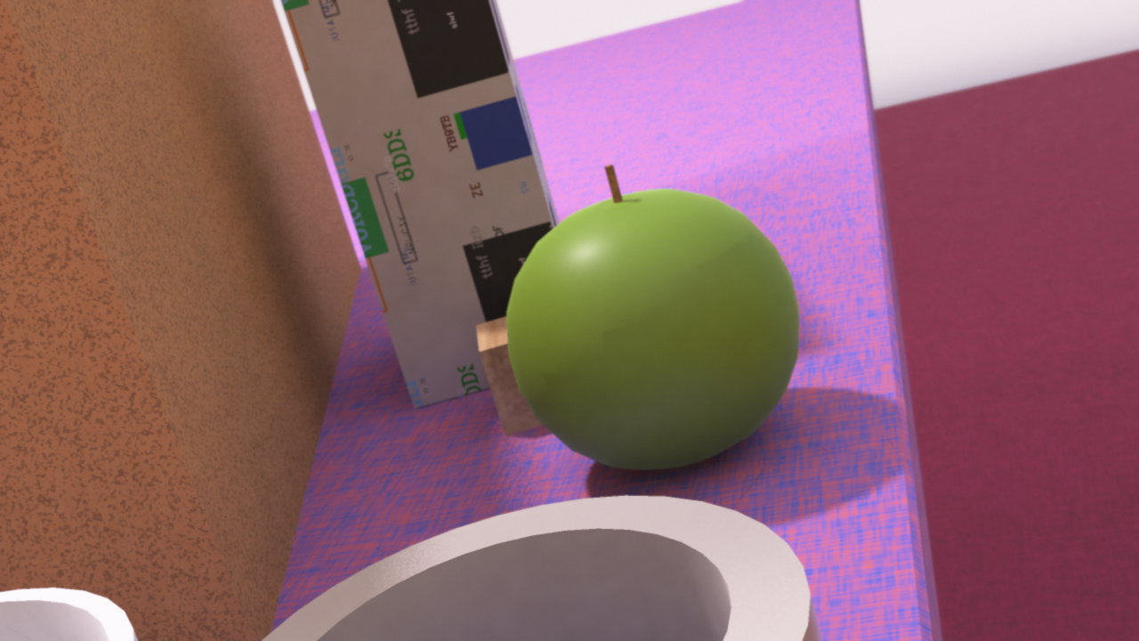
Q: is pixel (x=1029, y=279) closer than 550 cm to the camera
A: Yep
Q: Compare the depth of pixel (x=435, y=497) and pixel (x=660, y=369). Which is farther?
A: Pixel (x=435, y=497)
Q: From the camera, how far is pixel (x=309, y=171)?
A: 64.3 cm
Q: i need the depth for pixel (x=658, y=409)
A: 35.1 cm
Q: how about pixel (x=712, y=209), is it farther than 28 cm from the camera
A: Yep
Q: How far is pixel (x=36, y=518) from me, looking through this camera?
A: 32.7 cm
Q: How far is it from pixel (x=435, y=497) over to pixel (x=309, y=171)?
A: 27.3 cm
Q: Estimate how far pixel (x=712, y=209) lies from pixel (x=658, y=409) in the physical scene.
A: 5.6 cm
